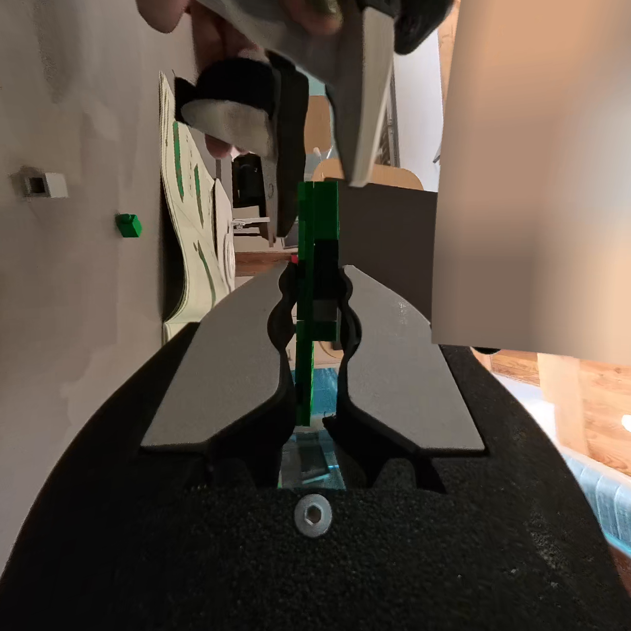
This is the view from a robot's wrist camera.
Guess how far the point at (219,116) is from the lens.
146 millimetres.
Guess how far the point at (375,576) is from the lens.
46 millimetres.
Guess how far the point at (343,444) is from the lens.
79 millimetres.
Guess how far the point at (56,157) is from the lens.
120 millimetres.
Guess how far the point at (43,113) is from the lens.
113 millimetres.
Guess how far the point at (82,215) is from the lens.
137 millimetres.
